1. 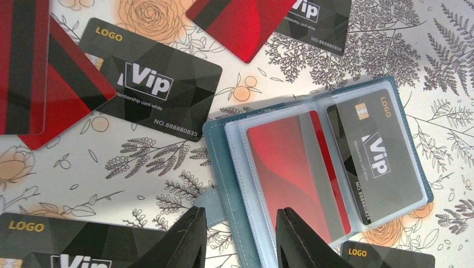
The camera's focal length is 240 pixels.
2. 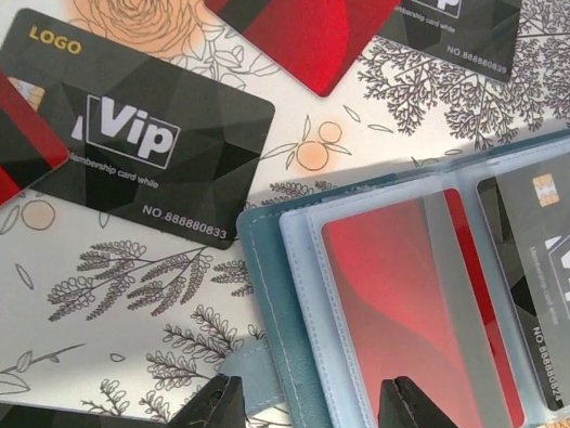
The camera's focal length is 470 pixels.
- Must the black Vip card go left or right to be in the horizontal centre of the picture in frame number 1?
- Right.
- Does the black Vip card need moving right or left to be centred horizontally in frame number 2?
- Right.
